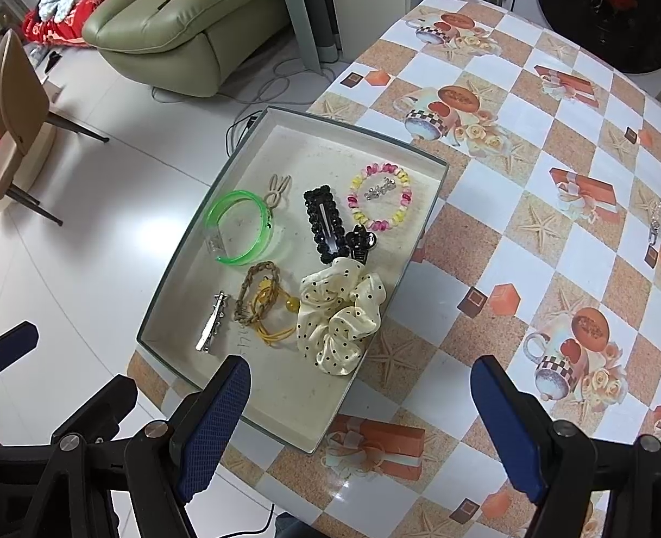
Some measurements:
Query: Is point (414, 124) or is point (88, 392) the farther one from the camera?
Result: point (88, 392)
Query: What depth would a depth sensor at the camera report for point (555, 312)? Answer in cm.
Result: 26.9
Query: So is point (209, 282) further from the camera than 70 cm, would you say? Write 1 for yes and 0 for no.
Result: 0
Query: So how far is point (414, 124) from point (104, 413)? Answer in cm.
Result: 37.7
